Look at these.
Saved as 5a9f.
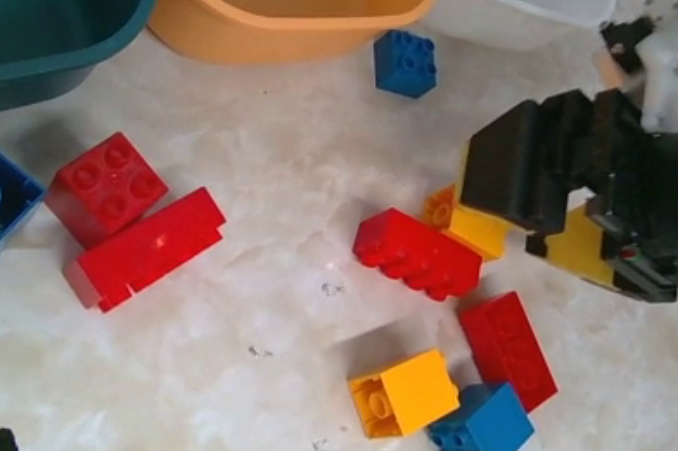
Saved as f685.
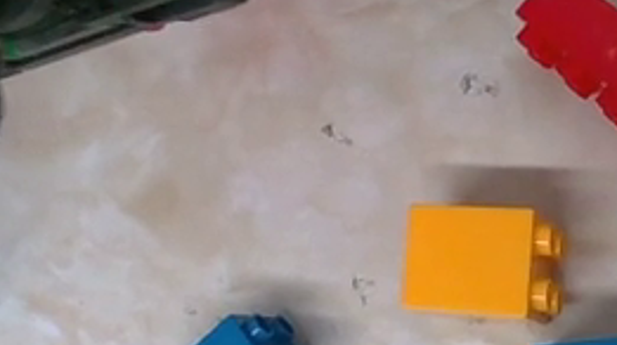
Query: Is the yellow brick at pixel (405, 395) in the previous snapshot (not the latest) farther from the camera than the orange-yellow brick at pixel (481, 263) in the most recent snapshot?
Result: Yes
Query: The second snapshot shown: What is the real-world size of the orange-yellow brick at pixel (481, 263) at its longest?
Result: Approx. 4.8 cm
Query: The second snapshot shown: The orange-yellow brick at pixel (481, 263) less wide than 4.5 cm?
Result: Yes
